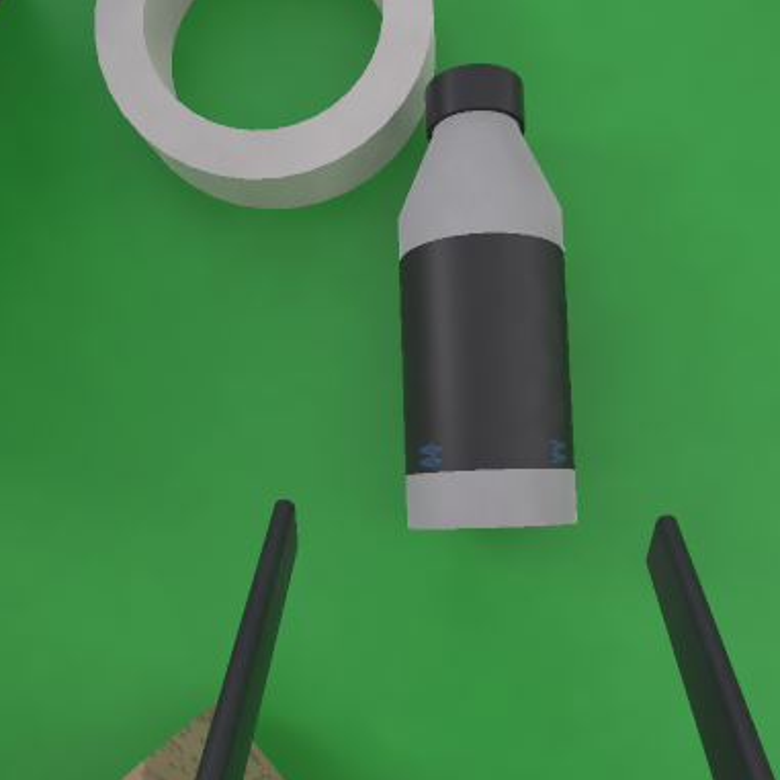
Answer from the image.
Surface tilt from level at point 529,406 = 25°
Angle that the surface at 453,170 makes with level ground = 31°
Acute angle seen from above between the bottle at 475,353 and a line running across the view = 88°
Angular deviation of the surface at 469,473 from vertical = 75°
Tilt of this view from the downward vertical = 10°
